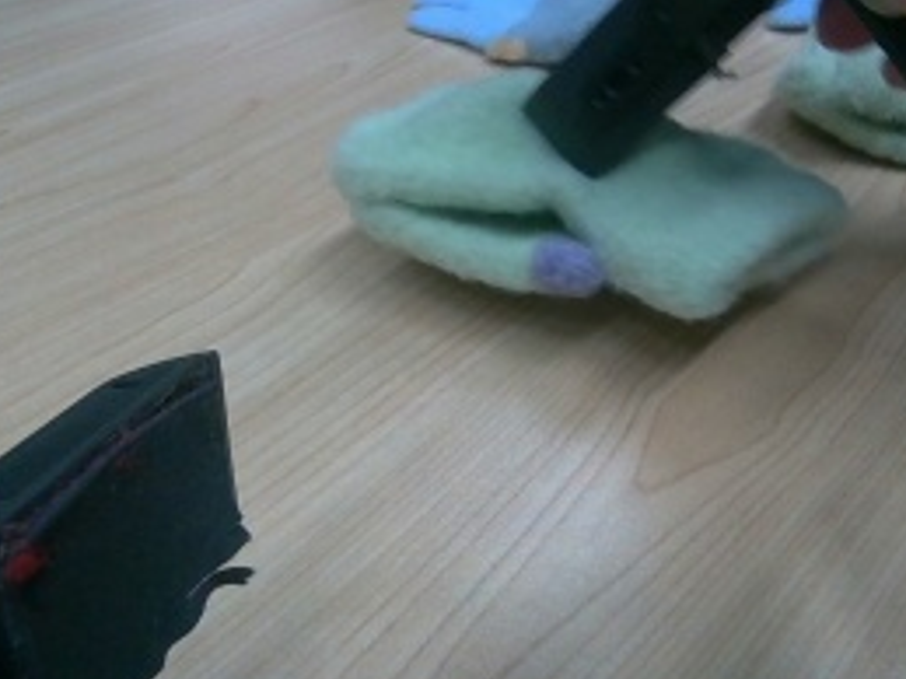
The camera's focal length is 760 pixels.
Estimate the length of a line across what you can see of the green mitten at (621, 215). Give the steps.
Physical size ≈ 11.3 cm
Edge pixels: (353, 123), (793, 275)
Apparent size = sqrt((793 - 353)^2 + (275 - 123)^2) = 466 px
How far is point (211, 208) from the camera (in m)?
0.239
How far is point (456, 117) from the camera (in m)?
0.181
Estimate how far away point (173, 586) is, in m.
0.080
